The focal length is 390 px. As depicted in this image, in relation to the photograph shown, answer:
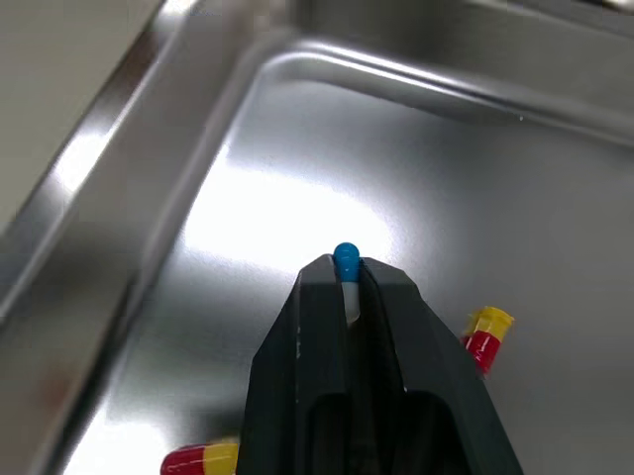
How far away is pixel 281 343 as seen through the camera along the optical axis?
0.231 feet

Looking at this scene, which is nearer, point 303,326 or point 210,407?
point 303,326

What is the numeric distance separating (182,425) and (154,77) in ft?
0.32

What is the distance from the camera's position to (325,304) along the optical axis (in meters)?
0.07

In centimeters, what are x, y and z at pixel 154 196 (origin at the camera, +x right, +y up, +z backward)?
(-4.7, 1.2, -11.1)

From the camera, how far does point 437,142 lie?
0.443 ft

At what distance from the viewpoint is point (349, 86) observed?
14.1 centimetres

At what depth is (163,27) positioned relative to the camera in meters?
0.12

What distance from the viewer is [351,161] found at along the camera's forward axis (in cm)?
13.0

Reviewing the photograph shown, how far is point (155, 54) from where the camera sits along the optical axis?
11.3cm

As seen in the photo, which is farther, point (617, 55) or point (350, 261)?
point (617, 55)

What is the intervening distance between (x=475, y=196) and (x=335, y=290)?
0.240 ft

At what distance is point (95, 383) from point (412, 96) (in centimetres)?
13.5

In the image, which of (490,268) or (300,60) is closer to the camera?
(490,268)

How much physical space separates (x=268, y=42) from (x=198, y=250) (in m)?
0.08

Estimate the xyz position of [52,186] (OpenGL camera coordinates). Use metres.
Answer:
(-0.066, 0.013, -0.096)

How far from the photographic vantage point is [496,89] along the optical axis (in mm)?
137

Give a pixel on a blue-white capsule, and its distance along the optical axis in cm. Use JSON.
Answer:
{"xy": [347, 260], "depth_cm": 10.4}
